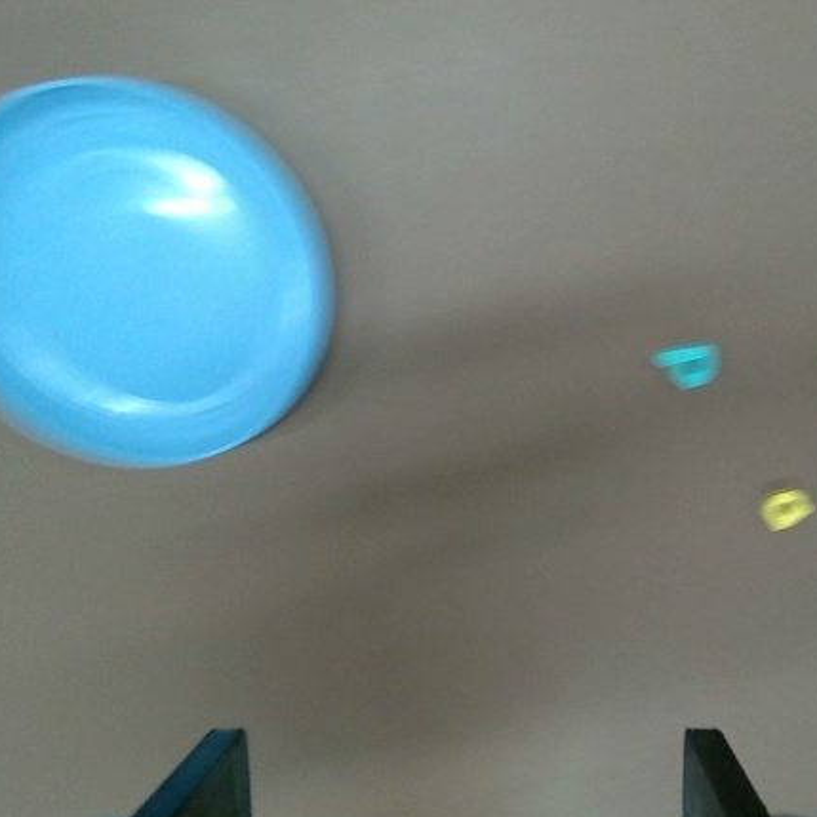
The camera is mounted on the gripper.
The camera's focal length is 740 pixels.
How far do I need to slide sideways to line up with the blue plate seen at x=120, y=265? Reply in plain English.
For the blue plate seen at x=120, y=265: 20.5cm to the left.

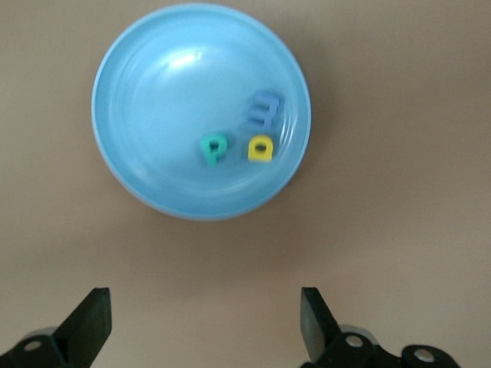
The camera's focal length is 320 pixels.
How far do I need to slide sideways to line up with the blue plate seen at x=179, y=79? Reply in plain English.
For the blue plate seen at x=179, y=79: 3.4cm to the left.

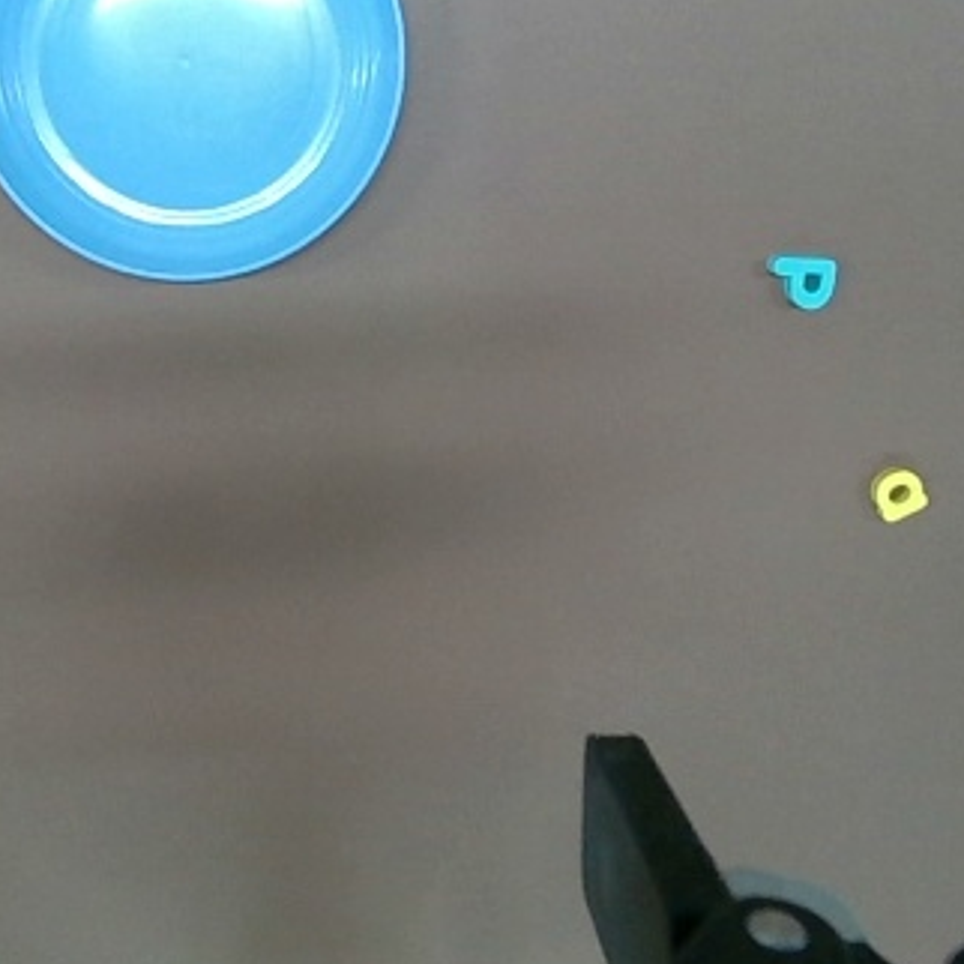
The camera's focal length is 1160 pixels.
How far do I need to slide sideways to line up with the blue plate seen at x=178, y=25? Reply in plain English.
For the blue plate seen at x=178, y=25: 5.4cm to the left.

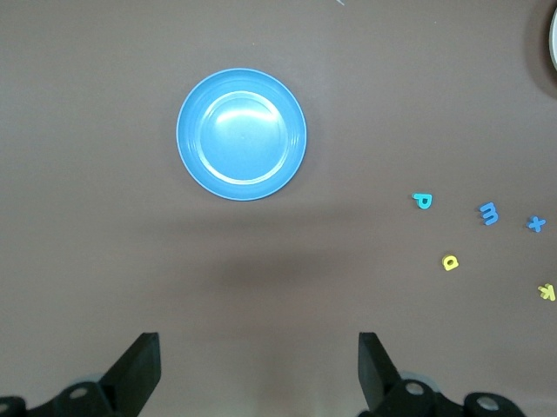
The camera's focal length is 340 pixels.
How far do I need to slide sideways to line up with the blue plate seen at x=240, y=128? Reply in plain English.
For the blue plate seen at x=240, y=128: 5.4cm to the left.

